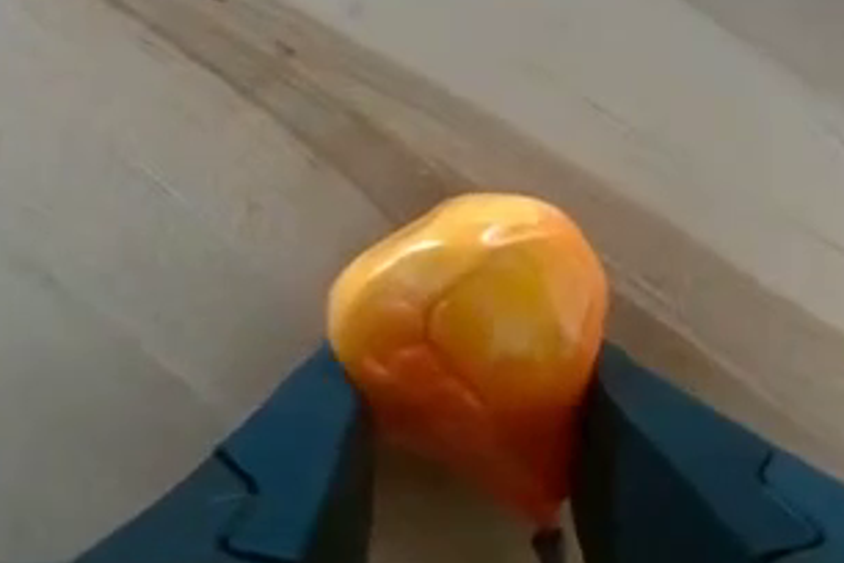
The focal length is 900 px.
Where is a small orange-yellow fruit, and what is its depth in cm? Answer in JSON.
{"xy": [470, 304], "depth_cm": 9.0}
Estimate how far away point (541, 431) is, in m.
0.09
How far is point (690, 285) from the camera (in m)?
0.12
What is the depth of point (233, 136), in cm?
11.9
